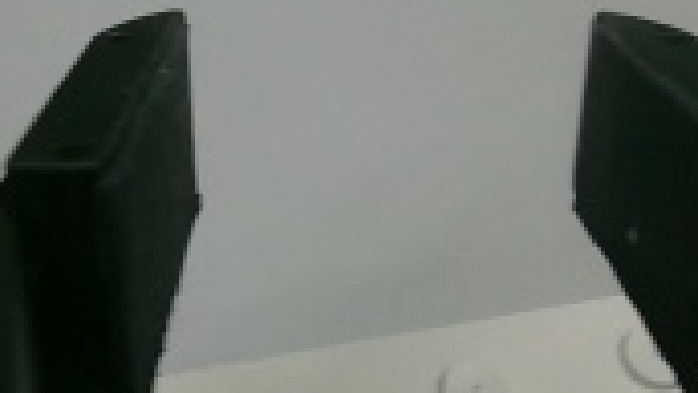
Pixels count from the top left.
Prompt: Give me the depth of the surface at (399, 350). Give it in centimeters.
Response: 19.8 centimeters

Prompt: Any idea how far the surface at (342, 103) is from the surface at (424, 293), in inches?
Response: 2.9 inches

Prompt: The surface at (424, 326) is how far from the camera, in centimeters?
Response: 23.6 centimeters

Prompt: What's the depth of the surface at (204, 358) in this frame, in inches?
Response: 9.0 inches

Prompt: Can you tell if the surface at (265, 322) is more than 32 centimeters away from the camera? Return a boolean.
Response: false

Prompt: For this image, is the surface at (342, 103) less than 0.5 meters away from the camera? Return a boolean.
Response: true

